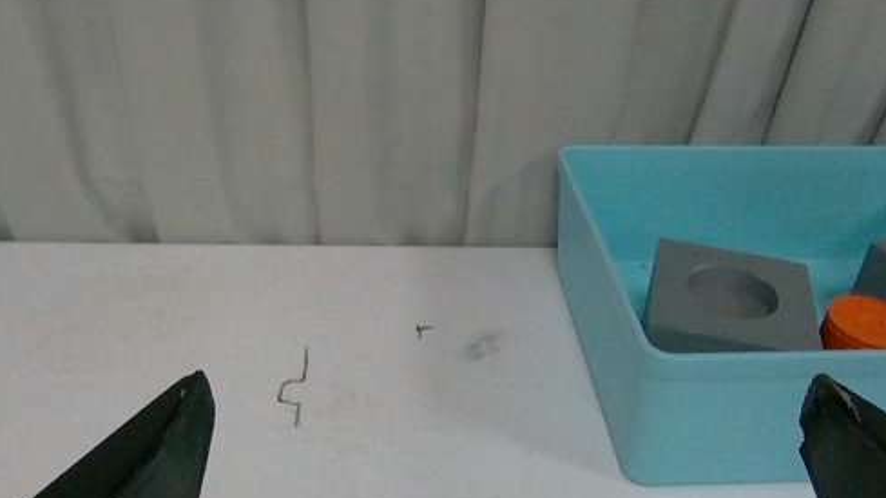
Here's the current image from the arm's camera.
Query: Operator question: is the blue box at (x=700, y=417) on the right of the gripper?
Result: Yes
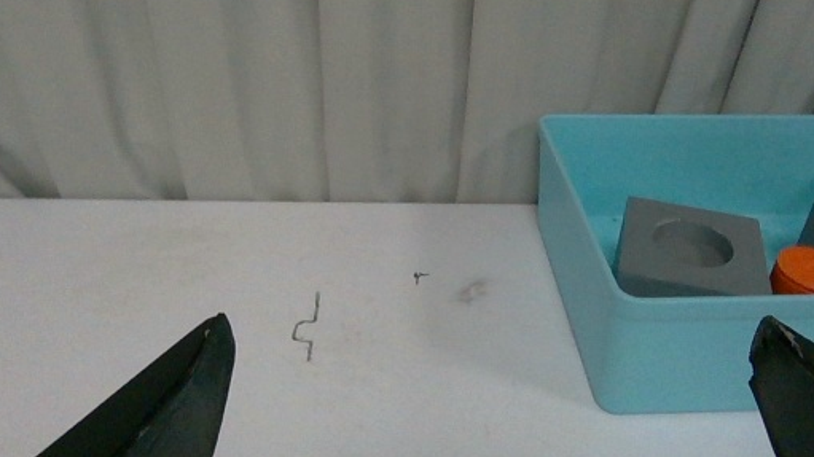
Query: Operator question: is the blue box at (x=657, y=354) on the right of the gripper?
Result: Yes
